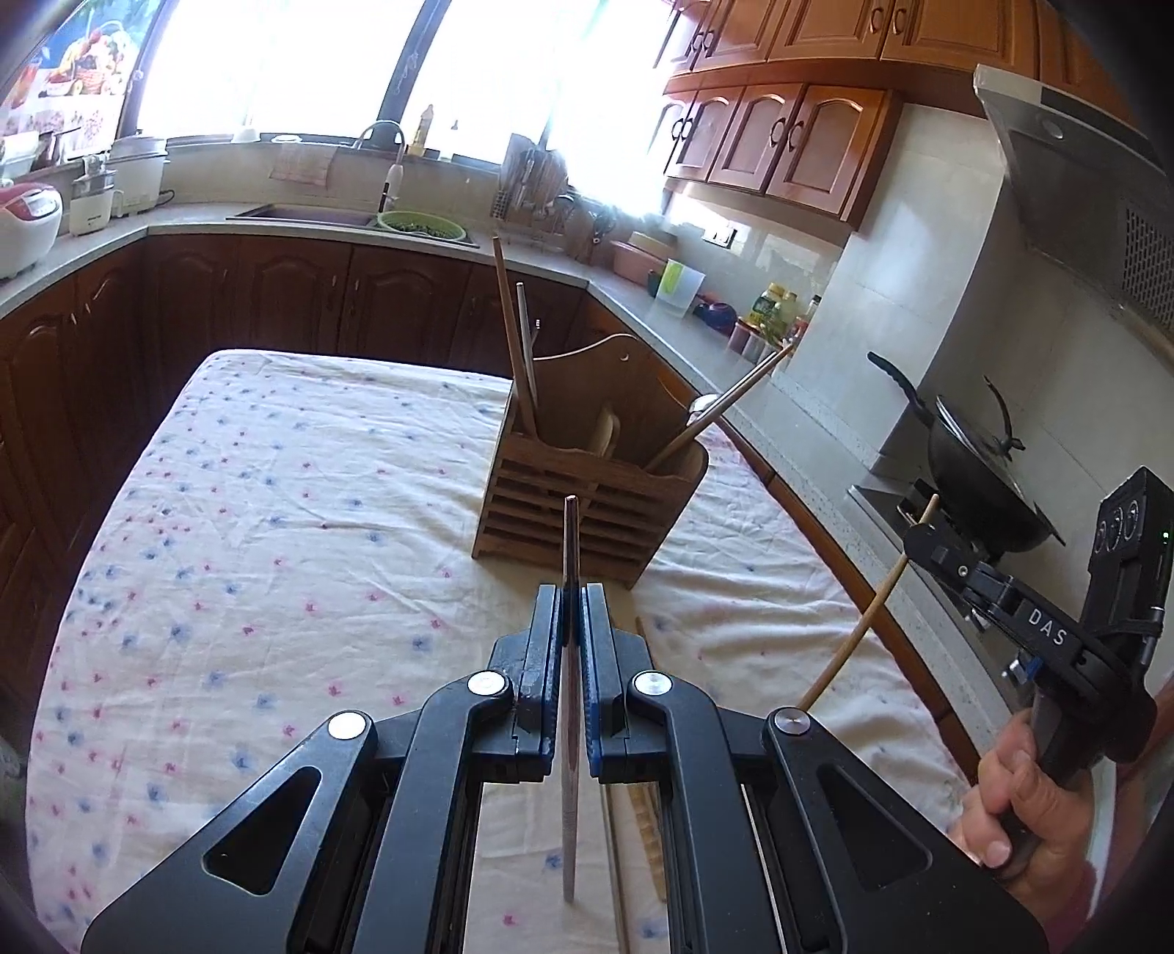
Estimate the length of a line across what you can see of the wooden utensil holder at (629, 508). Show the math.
Physical size ≈ 14.6 cm
Edge pixels: (499, 435), (700, 479)
Size in the image = √((700 − 499)² + (479 − 435)²) = 206 px
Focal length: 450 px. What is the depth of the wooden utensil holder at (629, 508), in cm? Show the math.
Distance = focal length × physical size / size in the image = 450 × 14.6 / 206 = 31.9 cm
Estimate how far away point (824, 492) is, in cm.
58.1
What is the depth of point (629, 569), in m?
0.37
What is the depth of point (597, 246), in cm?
161.1
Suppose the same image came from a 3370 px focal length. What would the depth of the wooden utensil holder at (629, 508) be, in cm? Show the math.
Distance = focal length × physical size / size in the image = 3370 × 14.6 / 206 = 238.8 cm
